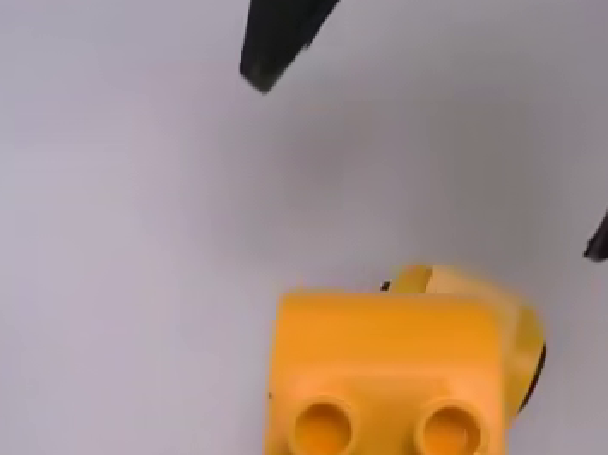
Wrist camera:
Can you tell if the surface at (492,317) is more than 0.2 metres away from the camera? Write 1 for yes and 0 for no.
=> 0
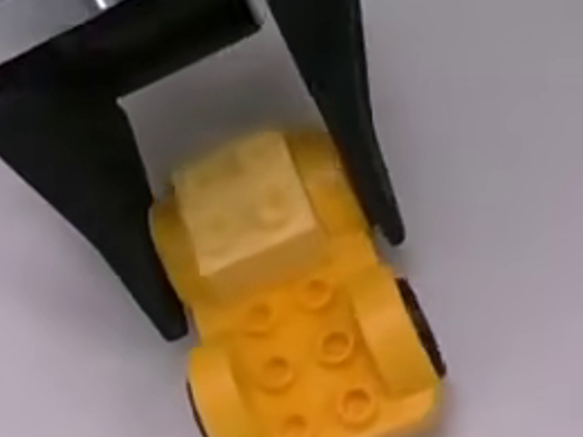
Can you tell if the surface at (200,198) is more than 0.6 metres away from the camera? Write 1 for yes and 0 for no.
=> 0
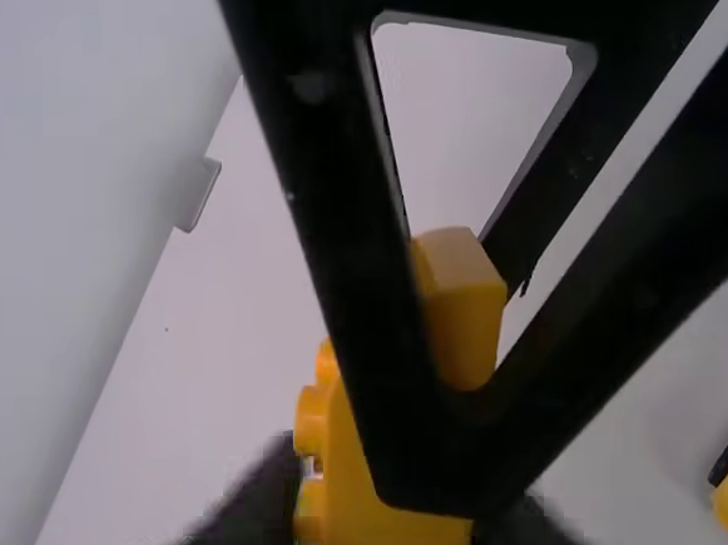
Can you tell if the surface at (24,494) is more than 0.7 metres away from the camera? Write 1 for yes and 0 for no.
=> 0
